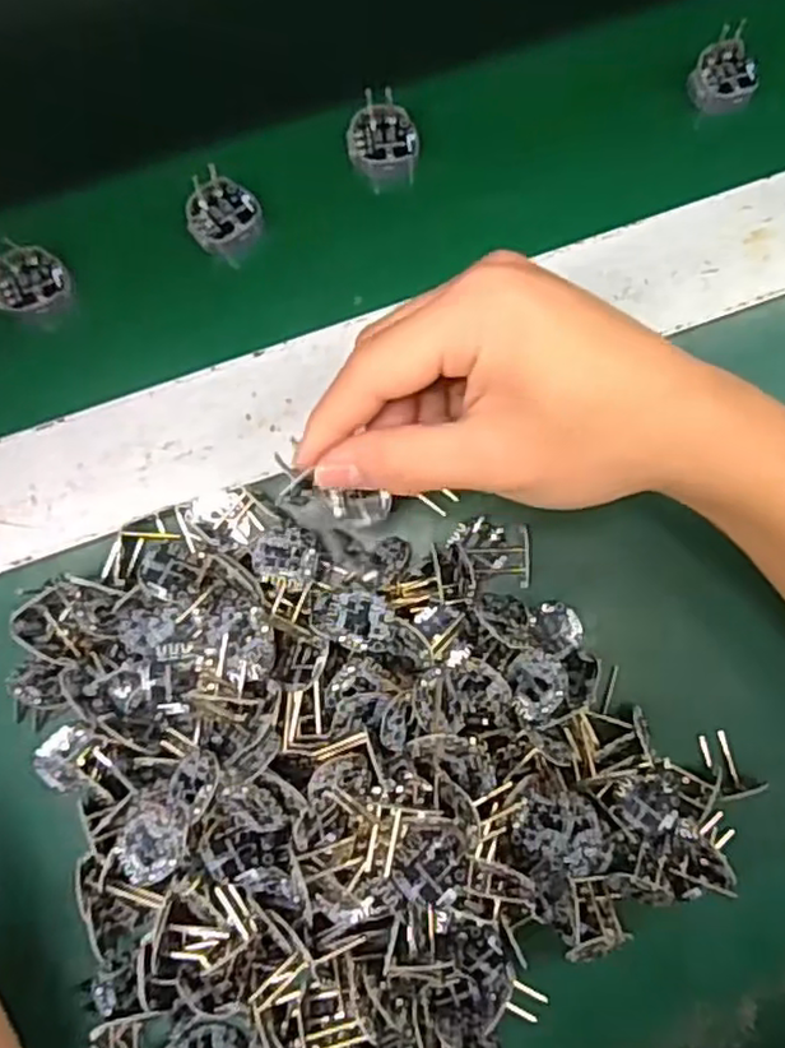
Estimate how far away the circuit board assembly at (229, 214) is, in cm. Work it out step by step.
Edges: (192, 183), (263, 233)
Actual size ≈ 3.6 cm
Size in pixels = √((263 − 192)² + (233 − 183)²) = 87 px
Focal length ≈ 800 px
Distance from the camera = focal length × actual size ÷ size in pixels = 800 × 3.6 ÷ 87 = 33.1 cm
